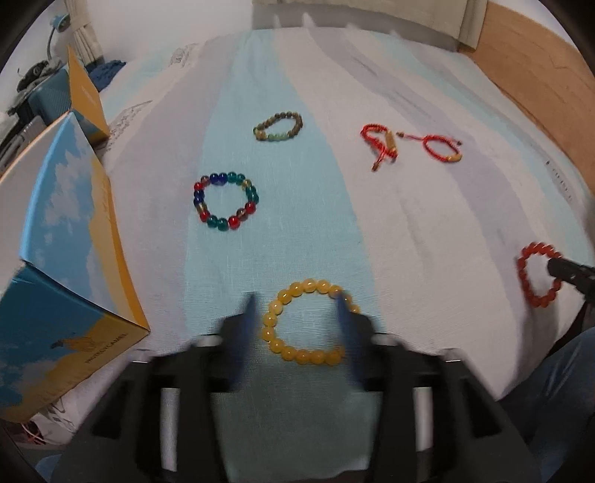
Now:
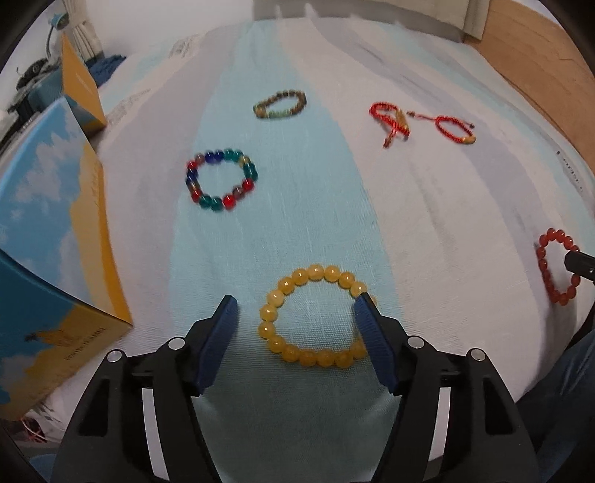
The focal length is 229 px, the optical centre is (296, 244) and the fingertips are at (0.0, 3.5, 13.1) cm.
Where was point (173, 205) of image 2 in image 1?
[183, 224]
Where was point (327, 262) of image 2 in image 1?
[319, 277]
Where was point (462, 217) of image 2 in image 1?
[442, 234]
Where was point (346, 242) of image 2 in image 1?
[336, 259]
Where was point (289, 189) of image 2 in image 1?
[286, 211]
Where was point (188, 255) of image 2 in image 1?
[199, 269]
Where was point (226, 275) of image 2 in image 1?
[233, 288]
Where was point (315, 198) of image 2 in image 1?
[309, 220]
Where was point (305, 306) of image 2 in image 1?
[301, 313]
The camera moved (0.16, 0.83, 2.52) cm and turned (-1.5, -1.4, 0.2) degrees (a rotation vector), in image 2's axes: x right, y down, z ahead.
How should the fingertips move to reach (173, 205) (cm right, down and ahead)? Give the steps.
In image 1: (183, 224)
Lens distortion: too large to triangulate
Estimated depth ≈ 16.1 cm
Right of the camera ≈ -9.7 cm
Down from the camera ≈ -3.1 cm
From the fingertips = (right, down, depth) - fingertips = (-9.7, -3.1, 16.1) - (0.0, 3.5, 13.1) = (-9.7, -6.6, 3.0) cm
Would closing now pinch that exact spot? no
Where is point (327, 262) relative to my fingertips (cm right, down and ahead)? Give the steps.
In image 1: (319, 277)
Lens distortion: small
Corrected for the turn = (319, 277) rotated by (1.5, 1.4, -0.2) degrees = (325, 271)
Parallax in y = 271 - 262 = 9 px, too small to triangulate
Estimated depth ≈ 14.0 cm
Right of the camera = (x - centre x) · depth / focal length = (327 - 296) · 14.0 / 229 = 1.9 cm
Down from the camera = (y - centre y) · depth / focal length = (262 - 244) · 14.0 / 229 = 1.1 cm
From the fingertips = (right, down, depth) - fingertips = (1.9, 1.1, 14.0) - (0.0, 3.5, 13.1) = (1.9, -2.4, 0.9) cm
Would closing now pinch that exact spot? no
